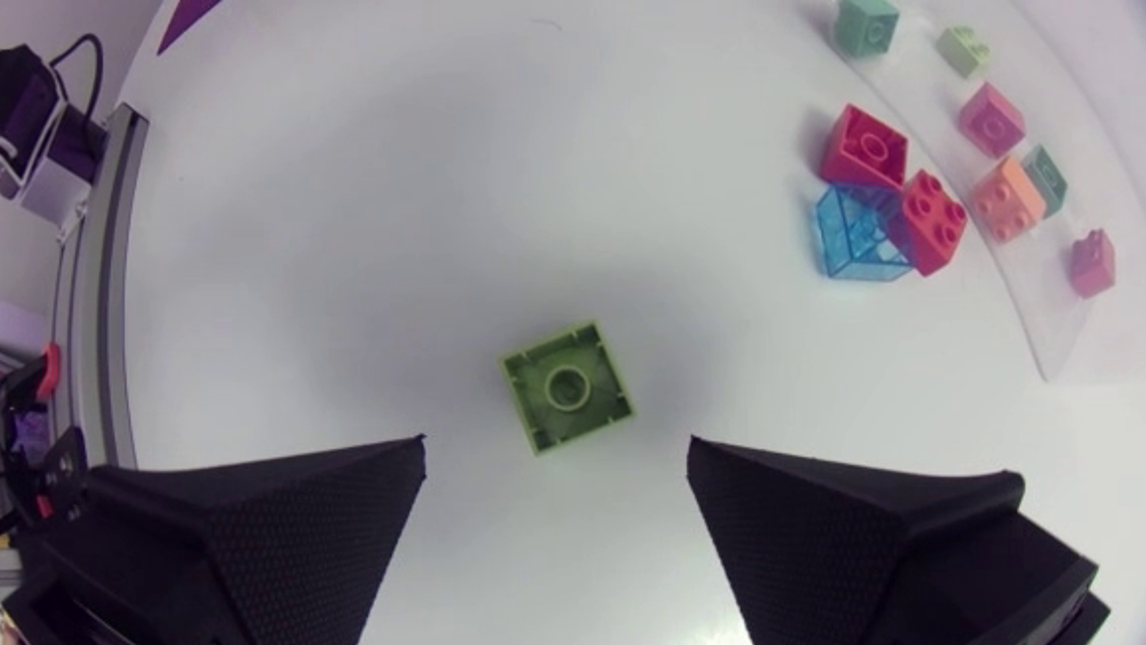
Should I tell a person facing the camera to turn to their right from the blue brick located at (859, 208) to find the green brick located at (561, 374)? Yes
If you packed items into a bag while scanning the picture left to right, would the green brick located at (561, 374) go in after the blue brick located at (859, 208)? No
